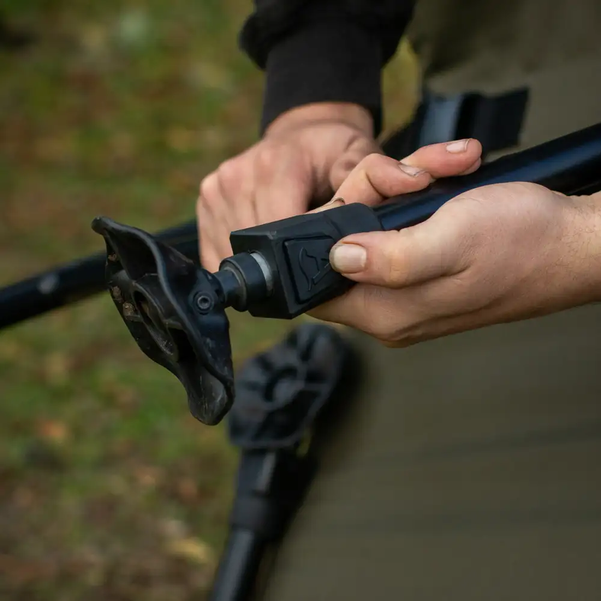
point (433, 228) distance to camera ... 54.4 cm
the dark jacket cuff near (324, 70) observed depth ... 73.3 cm
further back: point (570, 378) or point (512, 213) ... point (570, 378)
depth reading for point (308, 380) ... 88.5 cm
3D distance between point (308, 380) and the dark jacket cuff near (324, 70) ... 25.7 cm
